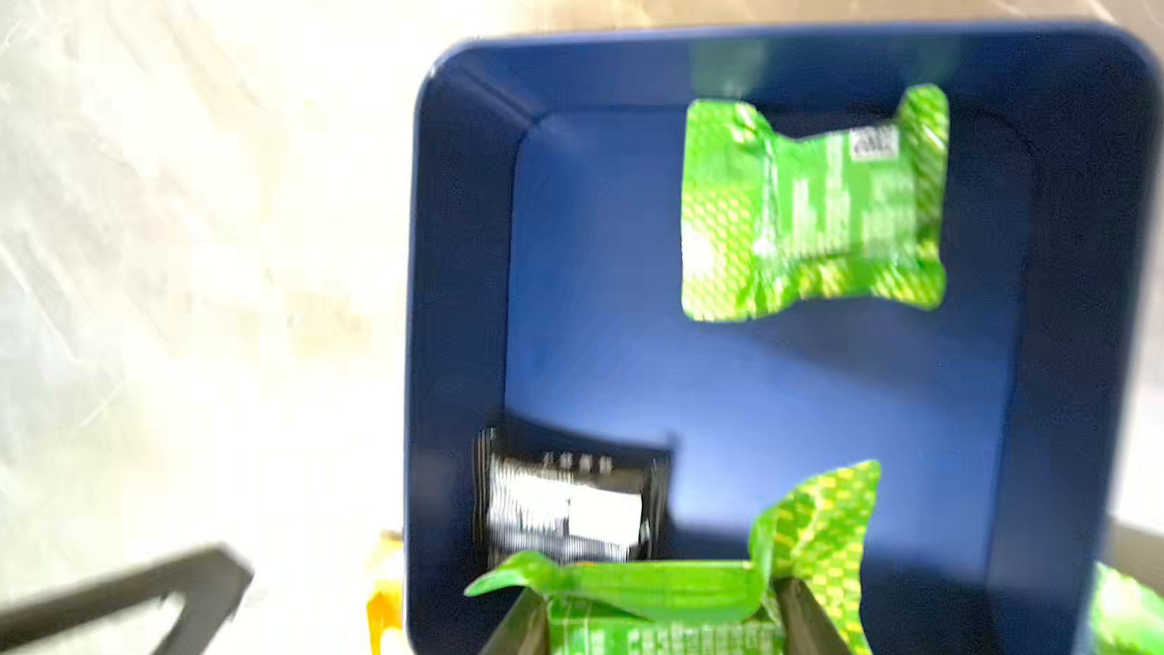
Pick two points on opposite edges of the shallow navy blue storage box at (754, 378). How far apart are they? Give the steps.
Physical size ~ 19.6 cm
Endpoints: (408, 365), (1122, 393)
Size in pixels = sqrt((1122 - 408)**2 + (393 - 365)**2) = 715 px
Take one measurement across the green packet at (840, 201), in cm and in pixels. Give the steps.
Physical size ~ 8.4 cm
Endpoints: (682, 212), (943, 195)
Size in pixels = sqrt((943 - 682)**2 + (212 - 195)**2) = 262 px
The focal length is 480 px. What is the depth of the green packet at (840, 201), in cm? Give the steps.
Distance = focal length * physical size / size in pixels = 480 * 8.4 / 262 = 15.4 cm
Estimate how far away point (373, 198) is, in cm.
21.2
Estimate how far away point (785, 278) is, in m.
0.17
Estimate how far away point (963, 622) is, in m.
0.17
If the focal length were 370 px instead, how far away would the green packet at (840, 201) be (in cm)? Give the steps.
Distance = focal length * physical size / size in pixels = 370 * 8.4 / 262 = 11.9 cm
